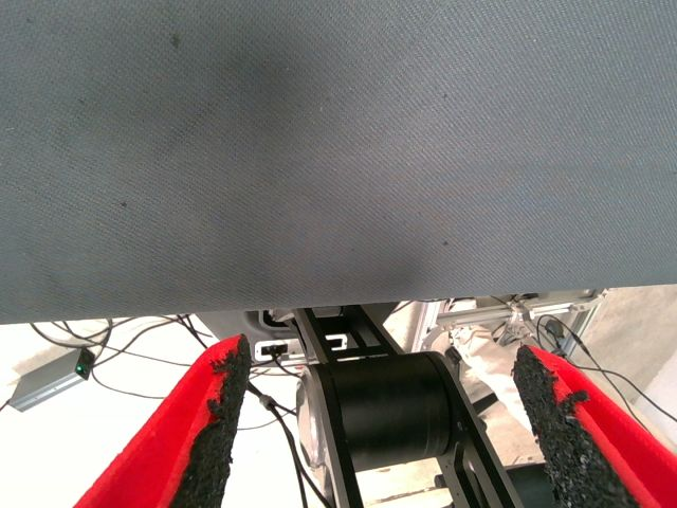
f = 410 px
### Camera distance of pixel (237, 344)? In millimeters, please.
approx. 96 mm

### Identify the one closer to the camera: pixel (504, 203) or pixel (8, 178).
pixel (8, 178)

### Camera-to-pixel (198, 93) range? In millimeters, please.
approx. 104 mm

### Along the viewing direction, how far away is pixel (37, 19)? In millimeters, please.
approx. 88 mm

